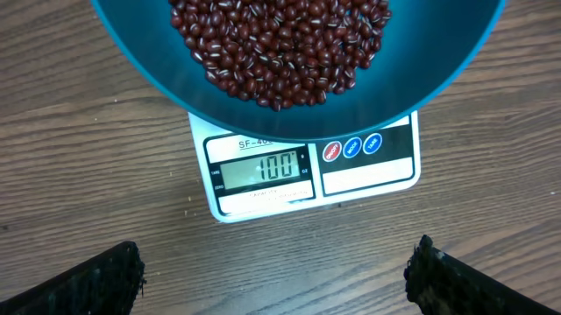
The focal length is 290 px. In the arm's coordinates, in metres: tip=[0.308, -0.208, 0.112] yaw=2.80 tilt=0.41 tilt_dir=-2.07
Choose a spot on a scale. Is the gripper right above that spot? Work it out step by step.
Scale: at (267, 178)
Going straight down, the gripper lands at: (269, 199)
Gap right in the image ≈ -0.001 m
Gap up in the image ≈ 0.015 m
Image right, in the arm's axes = (cos(yaw), sin(yaw)) = (cos(2.80), sin(2.80)) = (-0.942, 0.335)
Image up, in the arm's axes = (-sin(yaw), cos(yaw)) = (-0.335, -0.942)
Move = gap right × image right + gap up × image up = -0.001 × (-0.942, 0.335) + 0.015 × (-0.335, -0.942) = (-0.004, -0.014) m
Goal = tip + move = (0.308, -0.208) + (-0.004, -0.014) = (0.304, -0.222) m
Distance to move = √((-0.004)² + (-0.014)²) = 0.015 m
Lined up (within 0.02 m)? 0.015 < 0.02, so yes
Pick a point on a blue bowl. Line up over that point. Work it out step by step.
Blue bowl: at (436, 31)
Going straight down, the gripper lands at: (269, 199)
Gap right in the image ≈ 0.077 m
Gap up in the image ≈ 0.093 m
Image right, in the arm's axes = (cos(yaw), sin(yaw)) = (cos(2.80), sin(2.80)) = (-0.942, 0.335)
Image up, in the arm's axes = (-sin(yaw), cos(yaw)) = (-0.335, -0.942)
Move = gap right × image right + gap up × image up = 0.077 × (-0.942, 0.335) + 0.093 × (-0.335, -0.942) = (-0.104, -0.062) m
Goal = tip + move = (0.308, -0.208) + (-0.104, -0.062) = (0.204, -0.270) m
Distance to move = √((-0.104)² + (-0.062)²) = 0.121 m
Lined up to begin with (within 0.02 m)? 0.121 ≥ 0.02, so no
